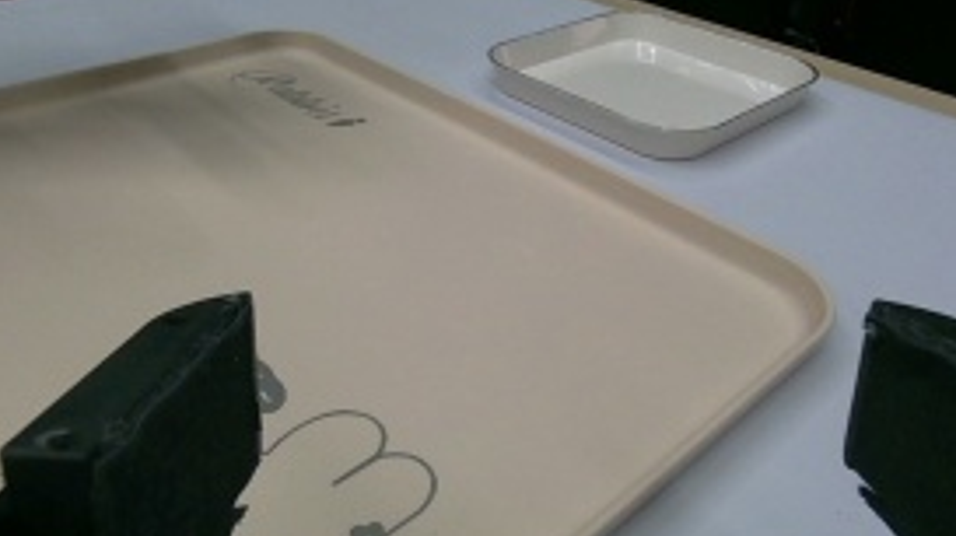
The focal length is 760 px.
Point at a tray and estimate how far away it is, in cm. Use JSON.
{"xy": [667, 85], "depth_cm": 44.9}
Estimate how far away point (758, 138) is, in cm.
39.6
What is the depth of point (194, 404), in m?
0.077
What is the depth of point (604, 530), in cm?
19.4
